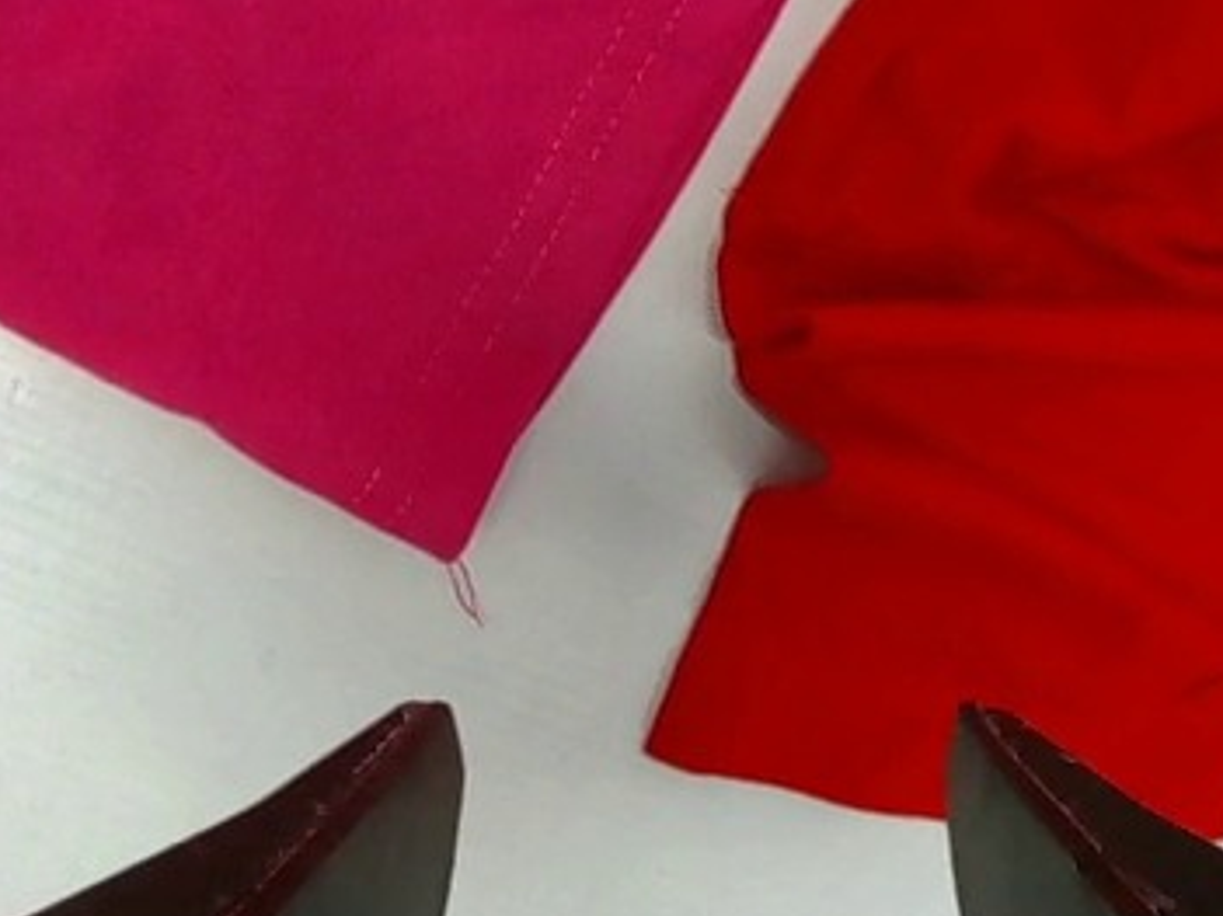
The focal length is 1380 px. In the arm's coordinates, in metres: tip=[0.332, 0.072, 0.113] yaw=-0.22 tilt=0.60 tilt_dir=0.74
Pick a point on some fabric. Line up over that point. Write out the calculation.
Fabric: at (277, 53)
Where the gripper would land: (486, 459)
Gap right in the image ~ -0.027 m
Gap up in the image ~ 0.068 m
Image right, in the arm's axes = (cos(yaw), sin(yaw)) = (cos(-0.22), sin(-0.22)) = (0.976, -0.218)
Image up, in the arm's axes = (-sin(yaw), cos(yaw)) = (0.218, 0.976)
Move = gap right * image right + gap up * image up = -0.027 * (0.976, -0.218) + 0.068 * (0.218, 0.976) = (-0.012, 0.072) m
Goal = tip + move = (0.332, 0.072) + (-0.012, 0.072) = (0.320, 0.144) m
Distance to move = sqrt((-0.012)**2 + 0.072**2) = 0.073 m
Lined up before the move (within 0.02 m)? 0.073 >= 0.02, so no
